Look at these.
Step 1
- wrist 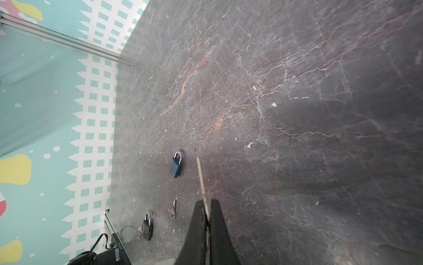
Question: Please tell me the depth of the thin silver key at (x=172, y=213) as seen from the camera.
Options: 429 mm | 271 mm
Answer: 271 mm

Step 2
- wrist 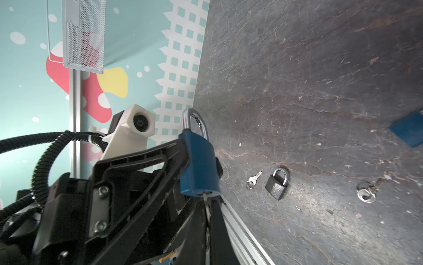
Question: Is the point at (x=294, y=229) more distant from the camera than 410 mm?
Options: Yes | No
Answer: No

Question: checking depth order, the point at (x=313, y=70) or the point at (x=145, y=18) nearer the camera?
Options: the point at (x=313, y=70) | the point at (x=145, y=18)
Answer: the point at (x=313, y=70)

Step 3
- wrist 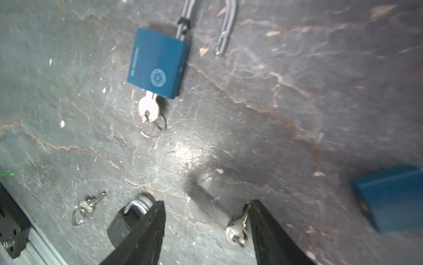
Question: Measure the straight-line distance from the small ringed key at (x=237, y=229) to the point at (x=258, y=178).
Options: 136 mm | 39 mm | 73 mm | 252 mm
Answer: 39 mm

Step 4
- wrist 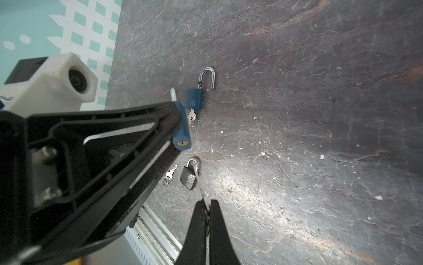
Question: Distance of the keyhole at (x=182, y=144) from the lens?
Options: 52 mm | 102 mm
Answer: 102 mm

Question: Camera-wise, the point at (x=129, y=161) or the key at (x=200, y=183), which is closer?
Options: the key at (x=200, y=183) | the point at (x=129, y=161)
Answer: the point at (x=129, y=161)

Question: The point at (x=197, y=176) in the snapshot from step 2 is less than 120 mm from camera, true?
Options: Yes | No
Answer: Yes

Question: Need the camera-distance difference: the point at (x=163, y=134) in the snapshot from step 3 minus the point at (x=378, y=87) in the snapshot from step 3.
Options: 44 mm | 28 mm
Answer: 44 mm

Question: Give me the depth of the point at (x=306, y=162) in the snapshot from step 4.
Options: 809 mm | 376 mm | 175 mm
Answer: 175 mm

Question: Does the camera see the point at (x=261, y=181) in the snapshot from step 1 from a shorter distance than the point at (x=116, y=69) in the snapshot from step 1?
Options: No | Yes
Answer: Yes

